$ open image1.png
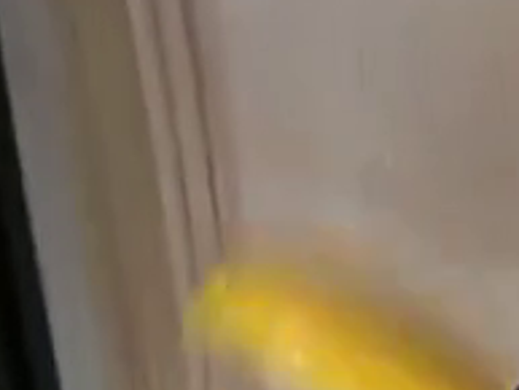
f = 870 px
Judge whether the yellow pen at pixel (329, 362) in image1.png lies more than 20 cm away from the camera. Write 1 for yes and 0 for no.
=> 0
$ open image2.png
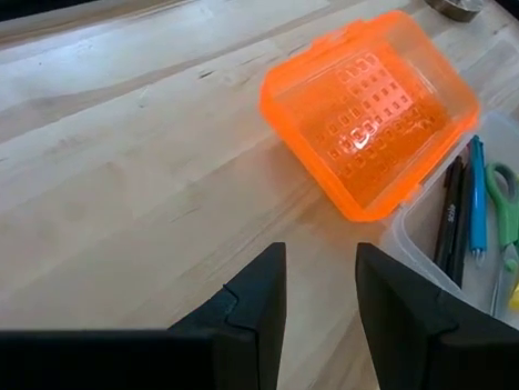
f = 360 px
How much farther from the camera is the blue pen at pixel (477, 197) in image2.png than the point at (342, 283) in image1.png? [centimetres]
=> 16.1
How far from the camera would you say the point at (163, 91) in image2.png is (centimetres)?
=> 29.3
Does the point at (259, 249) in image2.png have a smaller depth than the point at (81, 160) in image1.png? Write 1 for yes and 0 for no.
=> 0
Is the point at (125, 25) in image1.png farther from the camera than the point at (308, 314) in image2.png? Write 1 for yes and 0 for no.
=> 0
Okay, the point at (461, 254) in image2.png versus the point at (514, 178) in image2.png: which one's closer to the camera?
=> point at (461, 254) in image2.png
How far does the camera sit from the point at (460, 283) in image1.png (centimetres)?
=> 13.3
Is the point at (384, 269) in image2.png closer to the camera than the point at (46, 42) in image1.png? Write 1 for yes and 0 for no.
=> 1
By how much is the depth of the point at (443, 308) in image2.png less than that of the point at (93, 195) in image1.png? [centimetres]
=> 8.6
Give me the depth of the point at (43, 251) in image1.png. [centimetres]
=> 15.4
